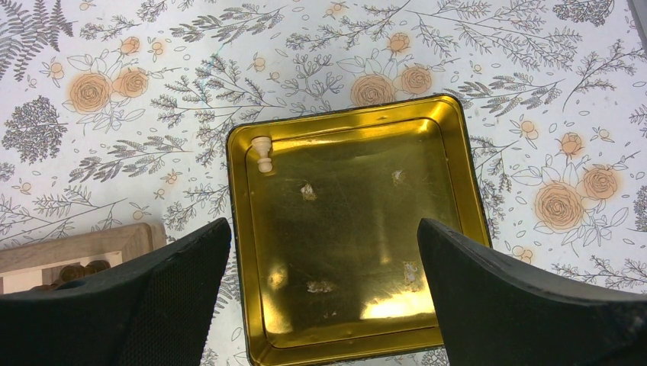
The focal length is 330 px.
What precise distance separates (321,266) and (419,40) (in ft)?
0.72

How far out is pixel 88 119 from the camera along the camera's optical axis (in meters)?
0.30

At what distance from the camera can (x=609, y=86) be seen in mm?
286

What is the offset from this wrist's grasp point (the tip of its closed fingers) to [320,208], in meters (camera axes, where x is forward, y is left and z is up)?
(0.126, 0.005, 0.000)

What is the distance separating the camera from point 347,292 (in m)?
0.27

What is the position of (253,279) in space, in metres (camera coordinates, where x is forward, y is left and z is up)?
(0.246, 0.055, -0.069)

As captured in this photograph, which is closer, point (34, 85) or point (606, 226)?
point (606, 226)

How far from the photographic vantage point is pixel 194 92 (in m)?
0.30

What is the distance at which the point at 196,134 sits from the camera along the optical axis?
0.961 feet

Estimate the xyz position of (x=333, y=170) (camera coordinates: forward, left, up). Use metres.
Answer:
(0.280, -0.006, 0.014)

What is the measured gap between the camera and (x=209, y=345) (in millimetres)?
264

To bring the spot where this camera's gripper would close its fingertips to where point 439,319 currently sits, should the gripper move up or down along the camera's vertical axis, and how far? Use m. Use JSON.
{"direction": "down", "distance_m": 0.033}

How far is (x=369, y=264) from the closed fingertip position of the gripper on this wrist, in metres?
0.13

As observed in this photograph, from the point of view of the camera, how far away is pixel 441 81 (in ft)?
0.96

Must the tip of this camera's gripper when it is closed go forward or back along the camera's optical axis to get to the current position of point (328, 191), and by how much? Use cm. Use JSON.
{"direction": "forward", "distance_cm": 12.8}

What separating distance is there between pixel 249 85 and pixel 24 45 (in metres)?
0.23

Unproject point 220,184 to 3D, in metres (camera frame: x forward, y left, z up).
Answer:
(0.285, 0.092, 0.002)

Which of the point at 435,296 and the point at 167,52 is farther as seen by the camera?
the point at 167,52

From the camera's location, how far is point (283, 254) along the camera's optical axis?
0.891 feet

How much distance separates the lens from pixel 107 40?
0.31 meters

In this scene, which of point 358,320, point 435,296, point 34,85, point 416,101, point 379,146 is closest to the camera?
point 435,296

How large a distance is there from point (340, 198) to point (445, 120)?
0.10m

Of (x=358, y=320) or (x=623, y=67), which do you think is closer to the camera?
(x=358, y=320)

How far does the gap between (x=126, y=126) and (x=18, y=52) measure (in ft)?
0.45

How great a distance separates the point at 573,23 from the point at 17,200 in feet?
1.72

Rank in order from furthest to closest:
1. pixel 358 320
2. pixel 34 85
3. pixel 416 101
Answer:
1. pixel 34 85
2. pixel 358 320
3. pixel 416 101

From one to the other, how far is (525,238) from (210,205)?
0.867 ft
